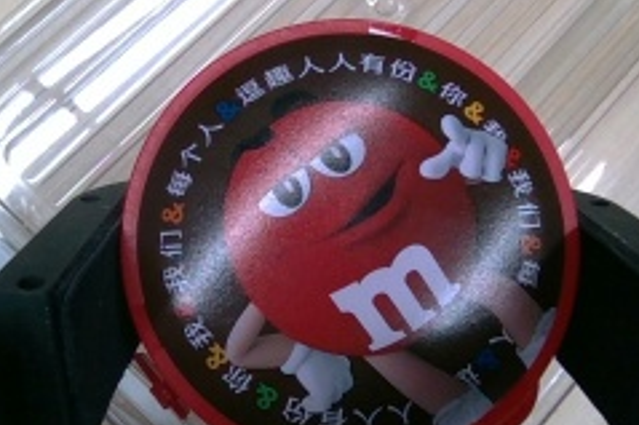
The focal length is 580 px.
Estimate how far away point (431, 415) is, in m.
0.070
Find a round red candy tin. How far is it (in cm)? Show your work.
Location: (351, 241)
Edges: (124, 247), (576, 247)
Apparent size = 576 - 124 = 452 px
Physical size ≈ 5.8 cm
Distance = focal length * physical size / apparent size = 580 * 5.8 / 452 = 7.4 cm
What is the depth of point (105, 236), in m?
0.083
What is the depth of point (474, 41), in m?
0.193
